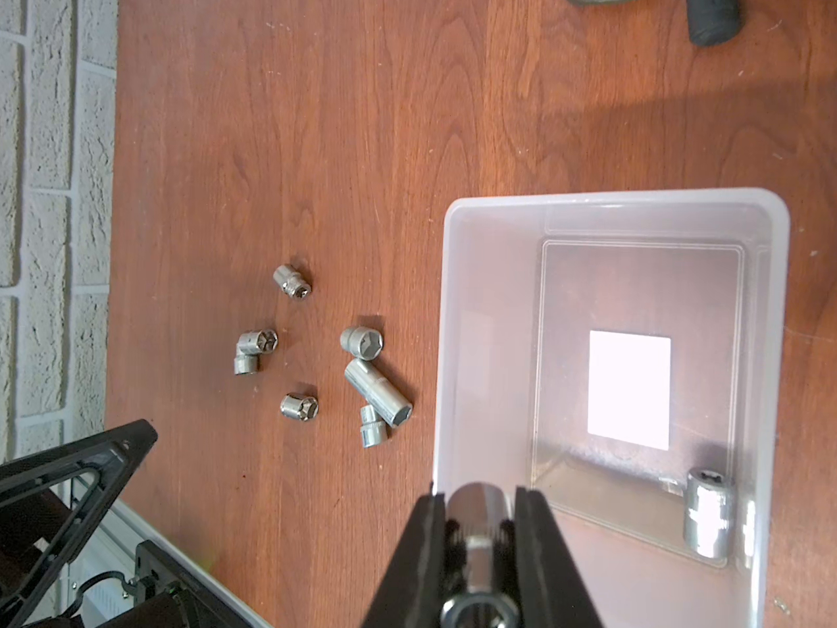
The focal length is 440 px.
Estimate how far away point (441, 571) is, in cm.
6.6
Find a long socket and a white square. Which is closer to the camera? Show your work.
Long socket: pixel (479, 621), depth: about 6.4 cm
White square: pixel (629, 390), depth: about 20.0 cm
Comparison: 6.4 < 20.0
Closer to the camera: long socket
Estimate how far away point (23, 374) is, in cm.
53.9
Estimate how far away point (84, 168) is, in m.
0.59
